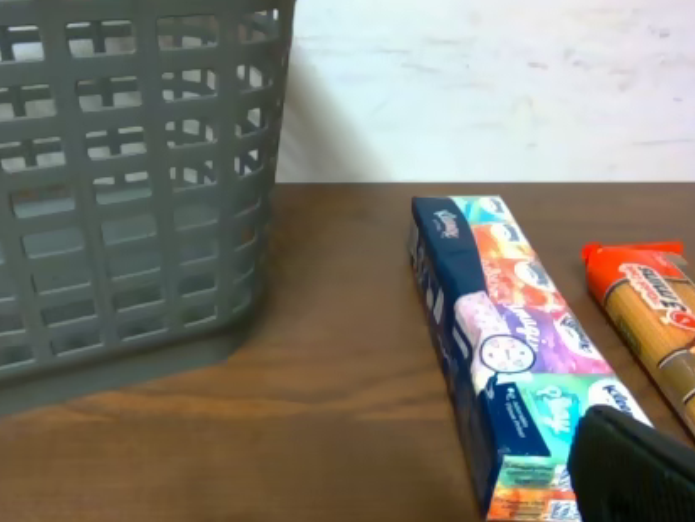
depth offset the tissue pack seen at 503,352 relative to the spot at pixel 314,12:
-23.9 cm.
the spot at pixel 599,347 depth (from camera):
40.4 cm.
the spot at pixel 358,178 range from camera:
63.0 cm.
